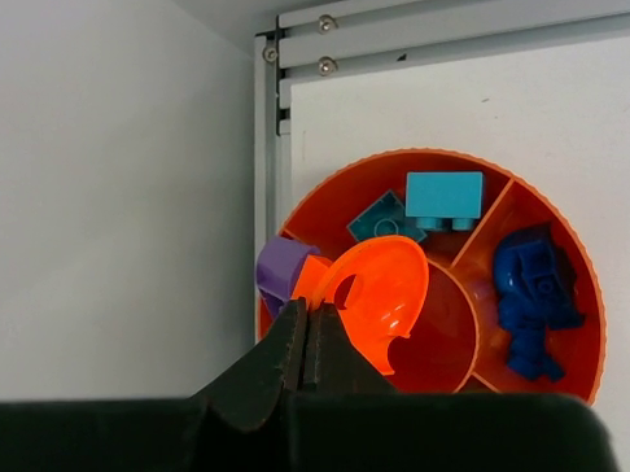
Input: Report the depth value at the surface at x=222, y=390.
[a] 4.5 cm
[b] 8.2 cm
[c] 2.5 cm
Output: [b]
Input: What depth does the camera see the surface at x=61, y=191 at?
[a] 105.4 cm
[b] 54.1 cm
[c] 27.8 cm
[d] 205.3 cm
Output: [c]
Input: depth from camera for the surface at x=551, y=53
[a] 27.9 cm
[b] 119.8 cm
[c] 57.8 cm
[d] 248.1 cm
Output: [a]
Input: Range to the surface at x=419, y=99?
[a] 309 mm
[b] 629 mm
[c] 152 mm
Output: [a]
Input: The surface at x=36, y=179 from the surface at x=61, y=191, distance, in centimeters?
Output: 1.5 cm
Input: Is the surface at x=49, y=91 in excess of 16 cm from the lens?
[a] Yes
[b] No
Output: [a]
